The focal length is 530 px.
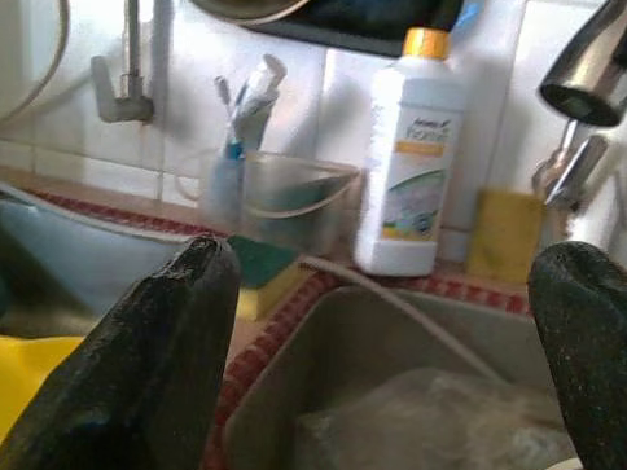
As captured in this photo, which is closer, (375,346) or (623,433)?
(623,433)

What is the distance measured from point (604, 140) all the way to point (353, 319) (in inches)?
10.61

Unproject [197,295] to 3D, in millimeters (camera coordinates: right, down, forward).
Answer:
(-17, 9, 77)

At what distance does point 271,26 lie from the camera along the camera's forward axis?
1.794ft

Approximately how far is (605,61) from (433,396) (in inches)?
11.41

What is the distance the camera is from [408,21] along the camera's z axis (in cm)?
48.1

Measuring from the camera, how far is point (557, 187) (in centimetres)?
44.8

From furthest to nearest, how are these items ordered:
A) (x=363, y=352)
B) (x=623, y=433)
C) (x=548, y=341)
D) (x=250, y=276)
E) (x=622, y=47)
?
(x=363, y=352) → (x=250, y=276) → (x=622, y=47) → (x=548, y=341) → (x=623, y=433)

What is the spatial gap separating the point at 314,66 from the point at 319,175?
147 mm

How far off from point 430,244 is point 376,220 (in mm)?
61

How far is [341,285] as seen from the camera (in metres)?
0.489

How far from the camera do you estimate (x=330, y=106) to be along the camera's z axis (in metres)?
0.565

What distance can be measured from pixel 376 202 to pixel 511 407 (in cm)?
21.9

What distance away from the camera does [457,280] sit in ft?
1.671

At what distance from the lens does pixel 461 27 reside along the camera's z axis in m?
0.509

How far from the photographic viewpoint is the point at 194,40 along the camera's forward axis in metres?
0.592

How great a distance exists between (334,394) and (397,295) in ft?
0.358

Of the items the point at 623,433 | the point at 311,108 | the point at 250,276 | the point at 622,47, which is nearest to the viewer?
the point at 623,433

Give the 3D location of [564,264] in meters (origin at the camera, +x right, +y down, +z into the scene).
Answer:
(0.044, 0.005, 0.088)

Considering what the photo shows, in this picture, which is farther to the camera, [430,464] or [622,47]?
[430,464]

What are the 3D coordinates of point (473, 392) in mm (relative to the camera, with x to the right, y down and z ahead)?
(140, 138, 447)

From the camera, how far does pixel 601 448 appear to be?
0.074 metres

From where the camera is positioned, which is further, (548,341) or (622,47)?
(622,47)
